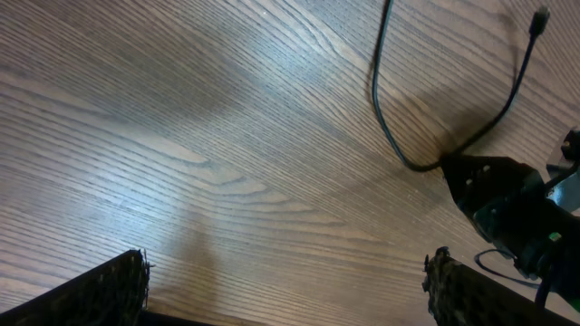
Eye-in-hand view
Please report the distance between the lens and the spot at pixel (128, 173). 10.7 inches.
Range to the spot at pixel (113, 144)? 10.1 inches.
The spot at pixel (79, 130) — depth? 9.7 inches.
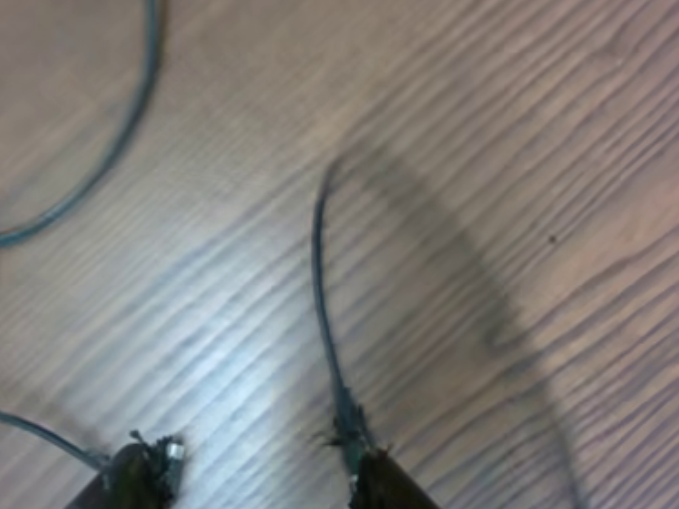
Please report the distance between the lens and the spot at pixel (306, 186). 11.0 inches.
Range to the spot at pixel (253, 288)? 10.7 inches.
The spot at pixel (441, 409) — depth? 10.5 inches.
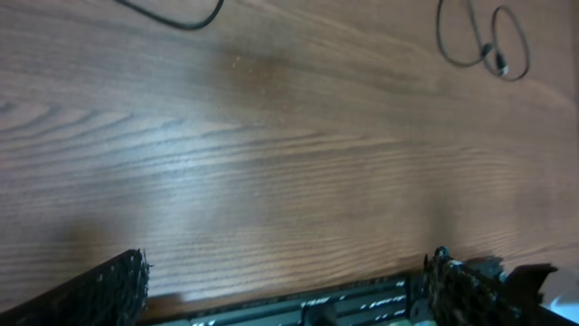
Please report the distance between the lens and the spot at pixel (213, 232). 12.8 inches.
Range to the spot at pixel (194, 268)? 12.4 inches.
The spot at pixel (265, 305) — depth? 12.9 inches.
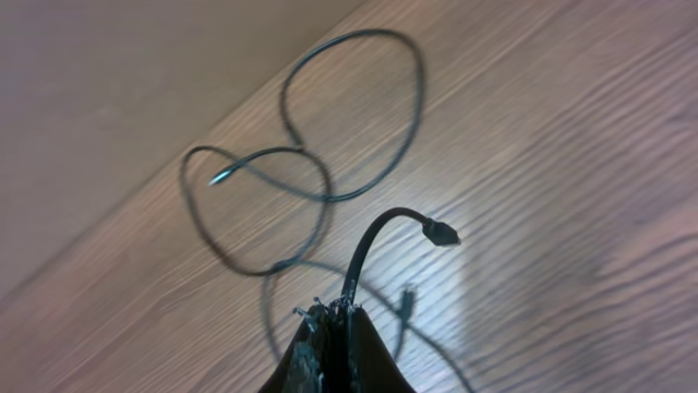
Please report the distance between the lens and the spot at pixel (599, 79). 12.6 inches.
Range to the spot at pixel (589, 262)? 11.4 inches.
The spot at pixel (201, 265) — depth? 16.1 inches.
